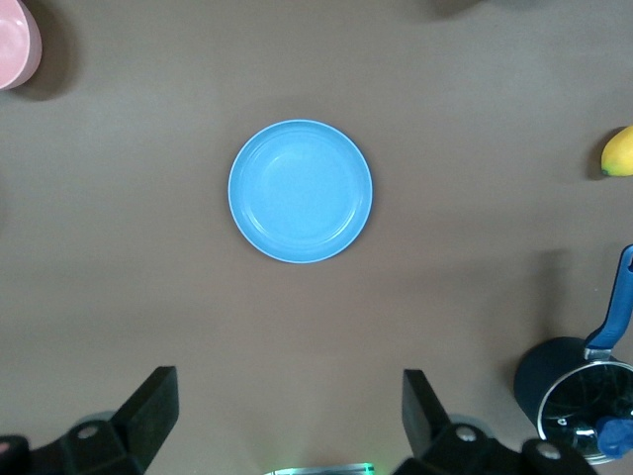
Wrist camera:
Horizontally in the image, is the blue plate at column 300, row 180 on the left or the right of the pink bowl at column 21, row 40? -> right
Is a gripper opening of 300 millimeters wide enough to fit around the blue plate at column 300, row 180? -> yes
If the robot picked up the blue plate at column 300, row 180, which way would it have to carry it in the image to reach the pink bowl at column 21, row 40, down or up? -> up
